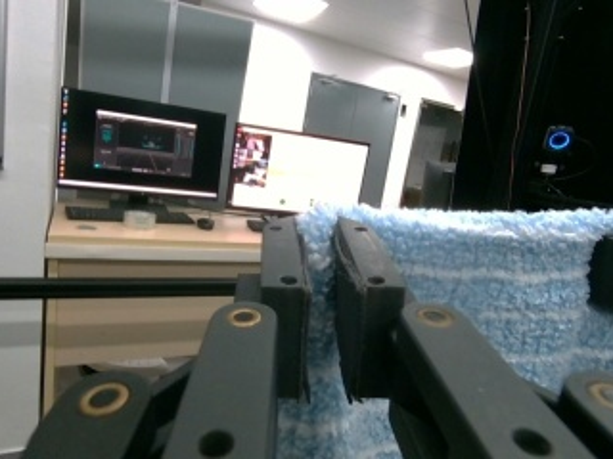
- Which has the larger distance to the camera, the point at (341,98) or the point at (299,197)?
- the point at (341,98)
- Estimate the distance between the camera and the towel @ (479,278). (in metres)
- approximately 0.13 metres
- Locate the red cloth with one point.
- I can't see the red cloth here.
- Depth-wise, which is further back, the point at (556,125) or the point at (571,268)?
- the point at (556,125)
